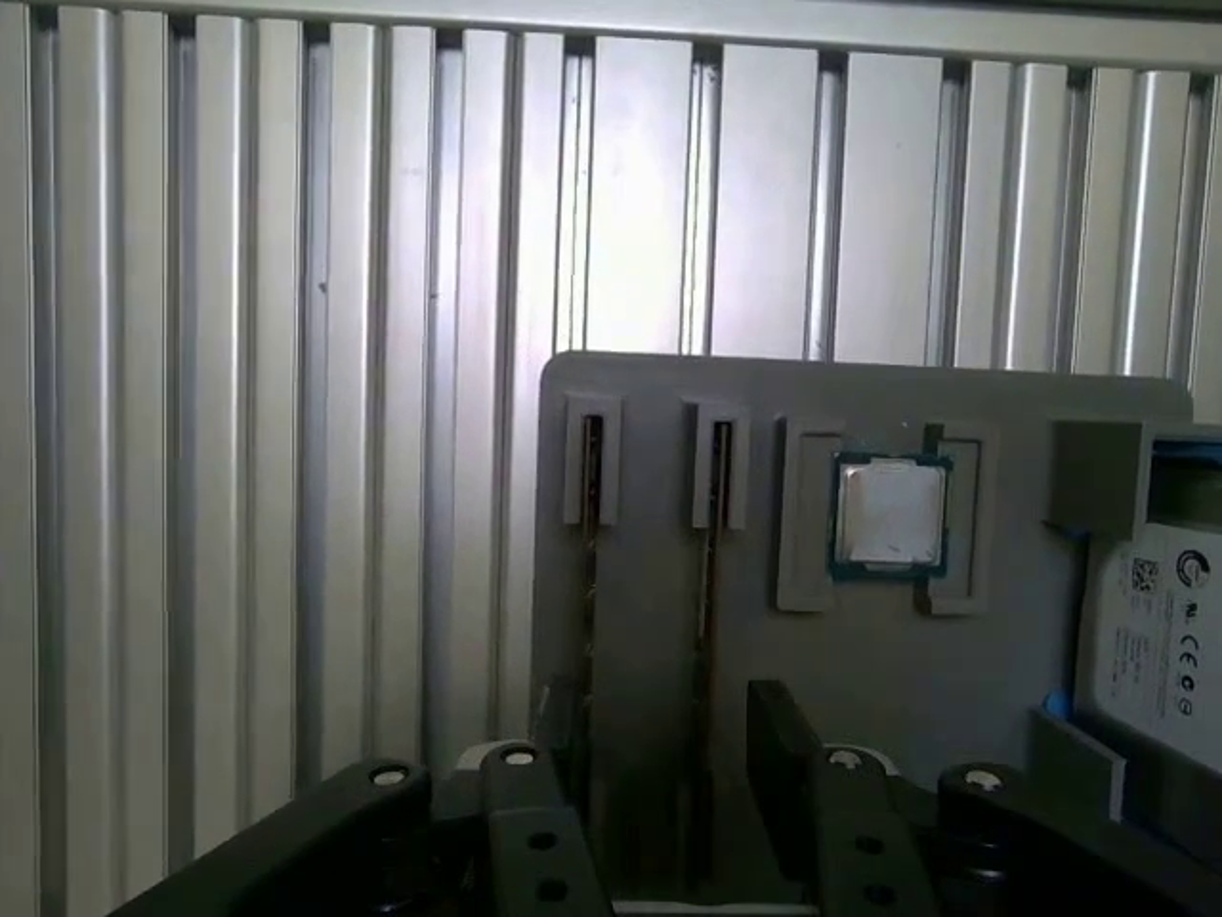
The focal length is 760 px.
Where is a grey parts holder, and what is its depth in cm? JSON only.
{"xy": [919, 669], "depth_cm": 23.7}
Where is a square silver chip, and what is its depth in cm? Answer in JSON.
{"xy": [892, 497], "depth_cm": 22.1}
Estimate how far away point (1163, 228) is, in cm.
23.9
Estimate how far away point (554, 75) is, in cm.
22.8
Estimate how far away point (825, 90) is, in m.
0.233
